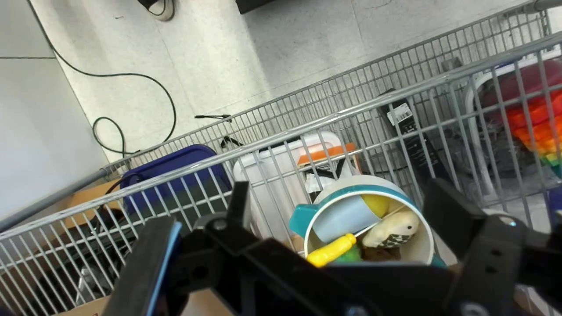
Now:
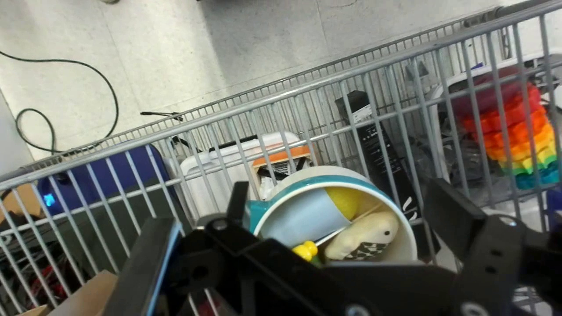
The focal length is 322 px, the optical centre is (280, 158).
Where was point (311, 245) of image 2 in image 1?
[351, 236]
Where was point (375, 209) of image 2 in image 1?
[400, 209]
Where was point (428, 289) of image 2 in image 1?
on the gripper
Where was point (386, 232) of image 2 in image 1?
[409, 227]
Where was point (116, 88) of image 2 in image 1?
[173, 96]
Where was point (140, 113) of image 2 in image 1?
[194, 116]
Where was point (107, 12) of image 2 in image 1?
[163, 29]
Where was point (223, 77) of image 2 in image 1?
[266, 80]
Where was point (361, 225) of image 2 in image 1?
[389, 221]
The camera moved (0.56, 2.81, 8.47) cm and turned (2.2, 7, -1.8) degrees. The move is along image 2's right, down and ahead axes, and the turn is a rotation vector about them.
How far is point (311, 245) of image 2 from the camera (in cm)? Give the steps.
In image 1: (351, 236)
Lens distortion: small
With the camera's turn undone = (351, 236) rotated by (-2.2, -7, 1.8) degrees = (309, 249)
Shift in y = 249 - 245 = 4 px, too small to triangulate
Depth by eye ≈ 25.4 cm
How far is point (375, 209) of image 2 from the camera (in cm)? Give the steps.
In image 1: (400, 209)
Lens distortion: small
With the camera's turn undone = (400, 209) rotated by (-2.2, -7, 1.8) degrees = (356, 223)
Shift in x = 356 - 375 = -19 px
Pixels from centre = 356 - 280 = 76 px
Depth = (focal length * move right - pixels from centre * move ahead) / shift = (322 * 0.56 - 76 * 8.47) / (-19) = (180.32 - 643.72) / (-19) = -463.4 / (-19) = 24.4 cm
